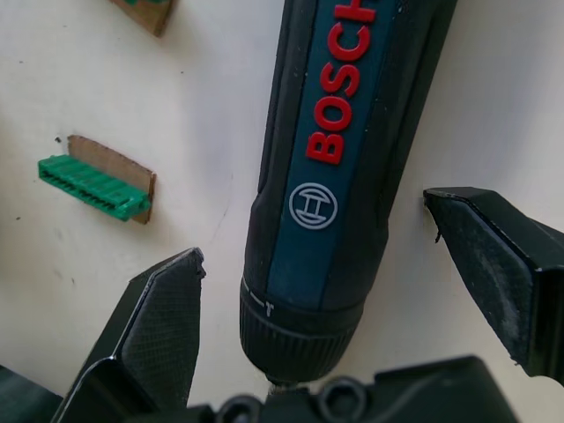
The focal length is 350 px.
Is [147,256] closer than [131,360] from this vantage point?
No

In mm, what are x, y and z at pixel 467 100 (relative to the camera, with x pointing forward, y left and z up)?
(97, -52, 31)

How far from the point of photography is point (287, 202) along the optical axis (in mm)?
88

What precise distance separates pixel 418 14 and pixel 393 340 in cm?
10.3

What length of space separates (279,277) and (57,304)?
0.168m

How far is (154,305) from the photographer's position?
7.8 cm

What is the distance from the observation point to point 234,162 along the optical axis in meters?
0.126

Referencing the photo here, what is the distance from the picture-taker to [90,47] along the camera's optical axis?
12.6 centimetres

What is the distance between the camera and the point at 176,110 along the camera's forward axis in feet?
0.409

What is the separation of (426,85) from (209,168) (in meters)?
0.081

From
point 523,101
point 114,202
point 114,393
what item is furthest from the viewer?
point 114,202

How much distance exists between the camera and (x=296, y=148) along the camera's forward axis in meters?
0.083

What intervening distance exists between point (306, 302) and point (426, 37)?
0.071 m

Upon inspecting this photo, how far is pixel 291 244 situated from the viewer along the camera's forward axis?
9.2 cm

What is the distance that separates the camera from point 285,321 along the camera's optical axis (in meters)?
0.099

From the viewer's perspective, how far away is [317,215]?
3.44 inches

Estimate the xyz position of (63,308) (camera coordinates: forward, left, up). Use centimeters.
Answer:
(19.6, 12.6, -5.8)

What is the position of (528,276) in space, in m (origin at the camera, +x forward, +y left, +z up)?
(0.062, -0.045, -0.012)

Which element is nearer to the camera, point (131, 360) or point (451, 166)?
point (131, 360)

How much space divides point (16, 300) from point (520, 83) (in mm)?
271

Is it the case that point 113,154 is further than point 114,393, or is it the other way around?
point 113,154

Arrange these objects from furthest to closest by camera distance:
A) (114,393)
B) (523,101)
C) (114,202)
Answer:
1. (114,202)
2. (523,101)
3. (114,393)

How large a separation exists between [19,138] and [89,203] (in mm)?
58
